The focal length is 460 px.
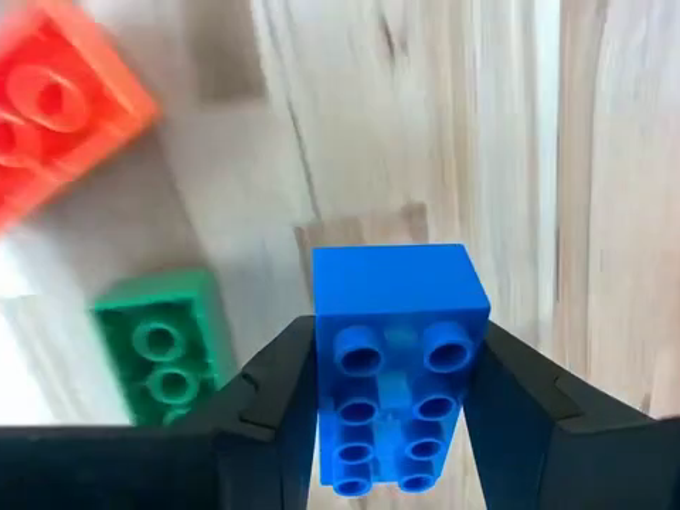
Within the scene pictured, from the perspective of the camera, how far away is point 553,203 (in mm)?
155

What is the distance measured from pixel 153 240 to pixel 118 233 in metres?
0.011

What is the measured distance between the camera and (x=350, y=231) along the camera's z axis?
153 millimetres

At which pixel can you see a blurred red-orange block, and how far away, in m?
(13, 121), 0.113 m

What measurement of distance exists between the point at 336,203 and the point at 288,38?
0.050 meters

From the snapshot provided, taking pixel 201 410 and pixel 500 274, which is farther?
pixel 500 274

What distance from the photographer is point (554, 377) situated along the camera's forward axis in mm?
74

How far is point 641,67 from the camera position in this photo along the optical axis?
0.465 ft

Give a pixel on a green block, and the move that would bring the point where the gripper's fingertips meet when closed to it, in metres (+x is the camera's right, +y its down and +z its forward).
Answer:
[160, 347], offset (-0.066, 0.008, 0.031)

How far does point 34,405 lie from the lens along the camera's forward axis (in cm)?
16.7

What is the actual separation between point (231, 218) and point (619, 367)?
0.533 ft

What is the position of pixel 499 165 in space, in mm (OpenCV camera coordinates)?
(52, -29, 149)

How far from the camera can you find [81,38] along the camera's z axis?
4.28 inches

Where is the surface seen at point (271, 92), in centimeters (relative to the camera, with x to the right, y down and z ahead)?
(-2.0, -4.8, 13.6)

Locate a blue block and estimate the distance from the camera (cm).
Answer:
(393, 361), 8.8 cm

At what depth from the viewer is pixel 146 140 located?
0.453 feet

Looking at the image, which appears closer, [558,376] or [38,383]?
[558,376]

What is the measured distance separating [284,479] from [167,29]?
0.121 metres

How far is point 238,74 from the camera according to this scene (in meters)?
0.134

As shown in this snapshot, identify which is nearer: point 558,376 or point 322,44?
point 558,376
